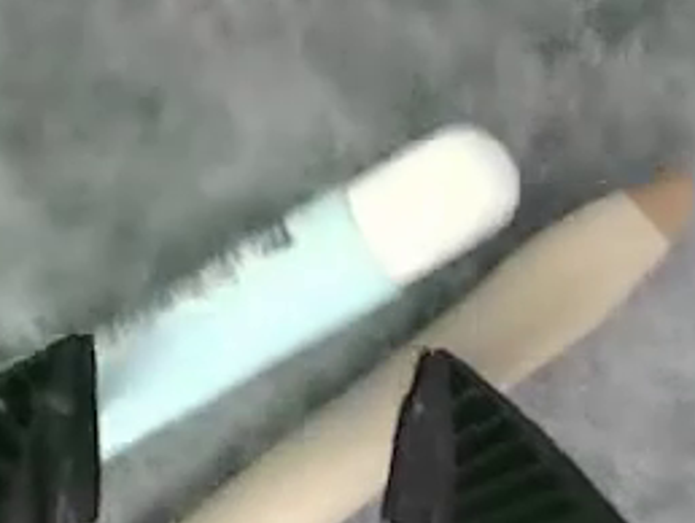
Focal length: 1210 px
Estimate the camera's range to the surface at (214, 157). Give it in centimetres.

Maybe 12.5 centimetres.

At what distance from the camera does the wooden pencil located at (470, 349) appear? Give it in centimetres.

It's roughly 13.3 centimetres from the lens.

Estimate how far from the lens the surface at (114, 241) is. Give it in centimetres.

12.8 centimetres.

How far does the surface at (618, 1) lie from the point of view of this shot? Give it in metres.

The surface at (618, 1) sits about 0.120 metres away.

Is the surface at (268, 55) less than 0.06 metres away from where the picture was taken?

no

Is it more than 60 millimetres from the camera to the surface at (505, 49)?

yes

